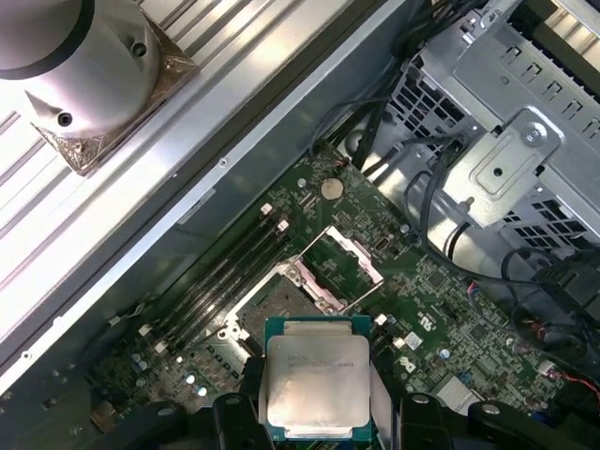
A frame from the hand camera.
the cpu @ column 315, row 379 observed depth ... 15 cm.
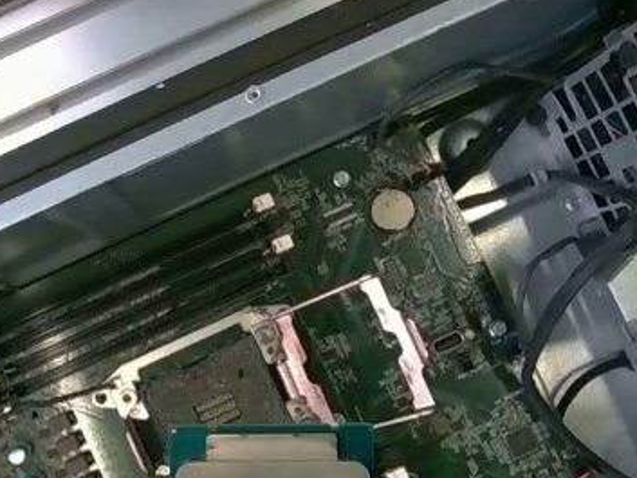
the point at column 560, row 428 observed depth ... 33 cm.
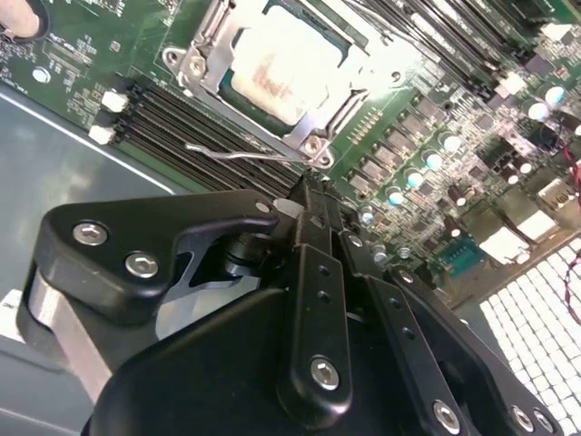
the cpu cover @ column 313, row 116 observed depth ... 18 cm.
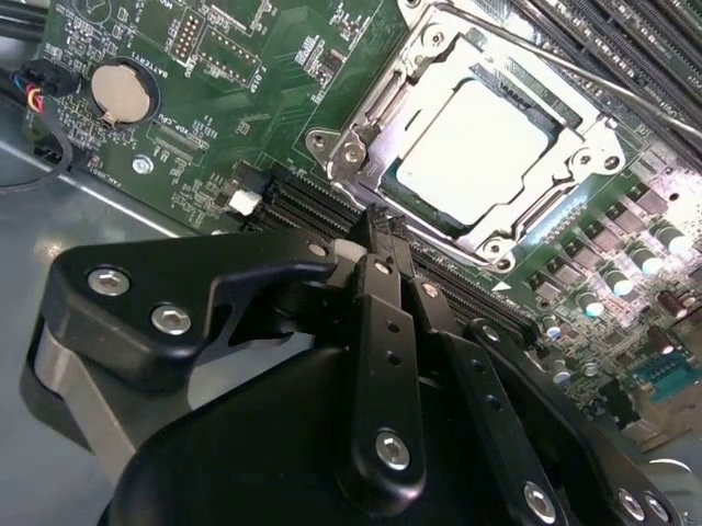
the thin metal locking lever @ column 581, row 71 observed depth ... 14 cm.
